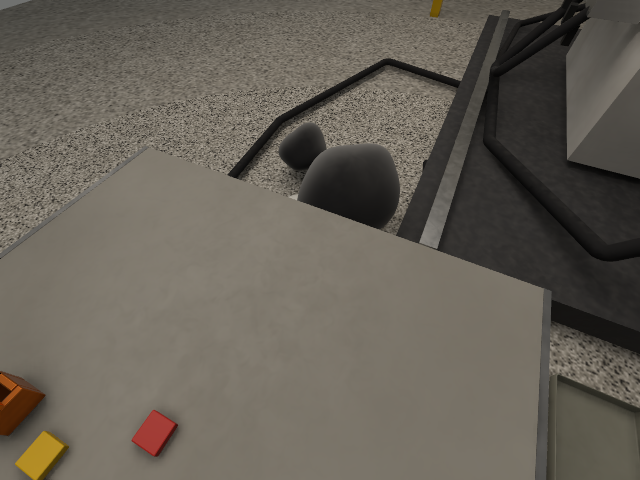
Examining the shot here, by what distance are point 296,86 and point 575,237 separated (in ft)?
7.53

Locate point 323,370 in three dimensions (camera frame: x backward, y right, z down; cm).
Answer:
(-45.9, 0.5, 19.4)

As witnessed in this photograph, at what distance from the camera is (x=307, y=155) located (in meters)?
1.76

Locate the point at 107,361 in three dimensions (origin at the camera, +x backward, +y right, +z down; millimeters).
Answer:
(-465, -320, 183)

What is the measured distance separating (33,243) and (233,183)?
15.57 inches

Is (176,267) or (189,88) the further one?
(189,88)

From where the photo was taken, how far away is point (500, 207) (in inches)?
63.34

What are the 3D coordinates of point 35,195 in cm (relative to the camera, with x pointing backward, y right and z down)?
(-186.3, -171.4, -26.8)

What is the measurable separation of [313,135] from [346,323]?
1.48 m

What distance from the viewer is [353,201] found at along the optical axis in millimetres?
1205

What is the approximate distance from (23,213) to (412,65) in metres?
3.06

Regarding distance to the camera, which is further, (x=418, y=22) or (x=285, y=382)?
(x=418, y=22)

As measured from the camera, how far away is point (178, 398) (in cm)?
43.5

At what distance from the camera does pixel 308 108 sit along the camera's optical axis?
94.72 inches

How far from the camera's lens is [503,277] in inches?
21.97

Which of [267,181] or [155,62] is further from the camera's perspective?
[155,62]

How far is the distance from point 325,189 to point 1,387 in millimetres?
988

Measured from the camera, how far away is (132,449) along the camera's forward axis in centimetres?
39.9

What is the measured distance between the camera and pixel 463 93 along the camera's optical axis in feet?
7.59

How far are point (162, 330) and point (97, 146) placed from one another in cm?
225.4

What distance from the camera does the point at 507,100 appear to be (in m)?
2.26

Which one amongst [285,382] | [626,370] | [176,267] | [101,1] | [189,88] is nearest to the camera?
[285,382]

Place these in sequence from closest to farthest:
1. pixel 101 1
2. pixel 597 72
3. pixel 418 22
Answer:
pixel 597 72 → pixel 418 22 → pixel 101 1
